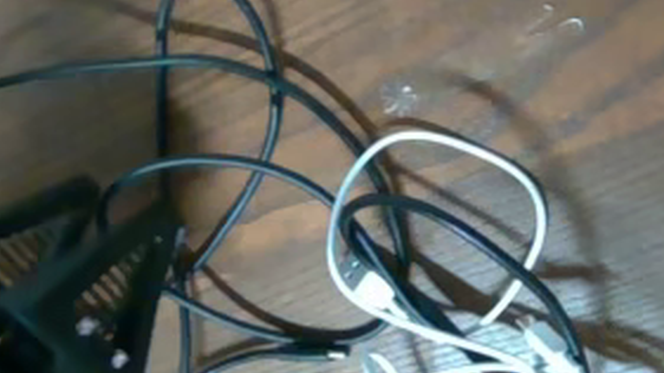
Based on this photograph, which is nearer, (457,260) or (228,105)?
(457,260)

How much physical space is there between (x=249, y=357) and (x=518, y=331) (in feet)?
0.403

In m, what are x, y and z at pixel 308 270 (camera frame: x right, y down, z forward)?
(-0.010, 0.036, 0.334)

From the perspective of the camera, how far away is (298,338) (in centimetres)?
34.1

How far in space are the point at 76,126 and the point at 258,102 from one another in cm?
9.8

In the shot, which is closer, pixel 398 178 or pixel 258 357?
pixel 398 178

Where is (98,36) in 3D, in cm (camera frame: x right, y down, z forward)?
(-10.7, -6.9, 35.7)

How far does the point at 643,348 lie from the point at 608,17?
0.125m

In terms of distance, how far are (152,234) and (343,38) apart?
0.109m

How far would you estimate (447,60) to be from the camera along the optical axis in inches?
11.68

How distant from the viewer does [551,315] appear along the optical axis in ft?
0.966

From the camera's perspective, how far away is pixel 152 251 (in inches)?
12.18

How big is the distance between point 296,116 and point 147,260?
0.277 feet

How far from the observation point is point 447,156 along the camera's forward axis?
303 mm

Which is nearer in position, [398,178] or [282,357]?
[398,178]

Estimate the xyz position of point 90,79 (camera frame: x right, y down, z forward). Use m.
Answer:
(-0.112, -0.050, 0.363)

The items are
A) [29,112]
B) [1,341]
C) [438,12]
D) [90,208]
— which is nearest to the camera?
[1,341]

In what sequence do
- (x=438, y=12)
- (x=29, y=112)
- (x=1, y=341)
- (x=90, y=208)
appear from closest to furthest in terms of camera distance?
(x=1, y=341) → (x=438, y=12) → (x=90, y=208) → (x=29, y=112)

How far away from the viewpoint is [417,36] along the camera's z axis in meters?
0.300

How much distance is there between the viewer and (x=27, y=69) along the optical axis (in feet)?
1.232

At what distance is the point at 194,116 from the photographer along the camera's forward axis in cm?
34.4

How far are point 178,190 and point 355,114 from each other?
9.4cm

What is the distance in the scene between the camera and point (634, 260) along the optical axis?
28.1 cm
